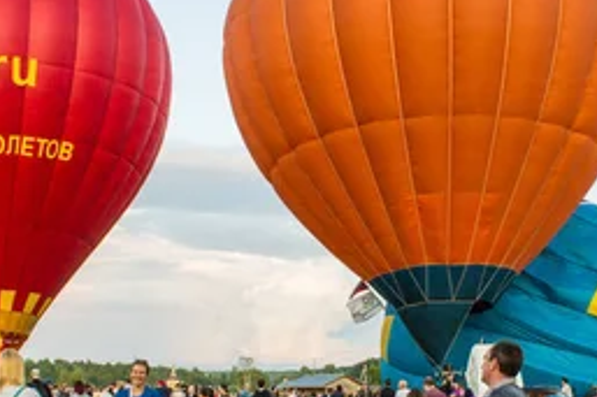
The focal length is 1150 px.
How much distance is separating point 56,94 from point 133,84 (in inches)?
90.3

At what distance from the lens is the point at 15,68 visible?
26.7 m

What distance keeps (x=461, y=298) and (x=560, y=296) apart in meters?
10.4

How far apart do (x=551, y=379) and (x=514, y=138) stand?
1243 centimetres

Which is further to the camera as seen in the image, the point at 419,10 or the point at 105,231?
the point at 105,231

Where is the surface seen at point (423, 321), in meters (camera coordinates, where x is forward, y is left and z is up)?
(24.19, -2.66, -2.61)

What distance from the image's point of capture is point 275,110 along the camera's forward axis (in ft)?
80.6

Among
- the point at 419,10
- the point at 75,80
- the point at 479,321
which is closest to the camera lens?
the point at 419,10

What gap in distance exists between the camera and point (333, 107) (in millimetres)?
23405

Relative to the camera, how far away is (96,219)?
29047mm

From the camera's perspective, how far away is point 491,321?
109 feet

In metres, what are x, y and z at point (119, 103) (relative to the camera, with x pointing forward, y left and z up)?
(28.36, 4.33, 2.30)

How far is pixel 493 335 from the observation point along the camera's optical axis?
108ft

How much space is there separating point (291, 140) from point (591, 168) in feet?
21.3

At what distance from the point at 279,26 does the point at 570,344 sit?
14740 mm

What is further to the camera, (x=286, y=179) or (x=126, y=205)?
(x=126, y=205)

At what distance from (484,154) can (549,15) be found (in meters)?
3.04

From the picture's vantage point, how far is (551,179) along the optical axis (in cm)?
2383

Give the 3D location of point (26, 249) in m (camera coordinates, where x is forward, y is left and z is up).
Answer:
(27.43, 6.38, -1.21)

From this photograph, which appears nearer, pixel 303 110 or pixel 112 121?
pixel 303 110

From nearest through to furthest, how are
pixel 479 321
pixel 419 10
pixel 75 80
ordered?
pixel 419 10, pixel 75 80, pixel 479 321

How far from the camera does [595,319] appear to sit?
3335 cm

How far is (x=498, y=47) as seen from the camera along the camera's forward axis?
74.1 ft
